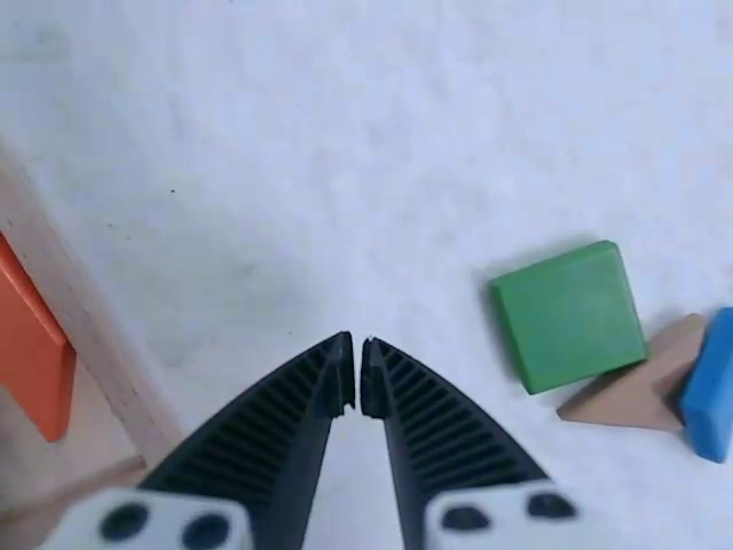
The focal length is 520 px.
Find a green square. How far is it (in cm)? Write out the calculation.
Location: (568, 320)
Opposite edges: (506, 339), (631, 297)
Size in the image = √((631 − 506)² + (339 − 297)²) = 132 px
Real size ≈ 3.7 cm
Depth = focal length × real size / size in the image = 520 × 3.7 / 132 = 14.6 cm
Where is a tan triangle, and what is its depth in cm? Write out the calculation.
Location: (635, 395)
Opposite edges: (631, 367), (677, 430)
Size in the image = √((677 − 631)² + (430 − 367)²) = 78 px
Real size ≈ 2.5 cm
Depth = focal length × real size / size in the image = 520 × 2.5 / 78 = 16.7 cm
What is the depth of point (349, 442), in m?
0.175
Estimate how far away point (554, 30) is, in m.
0.145
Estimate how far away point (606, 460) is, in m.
0.171
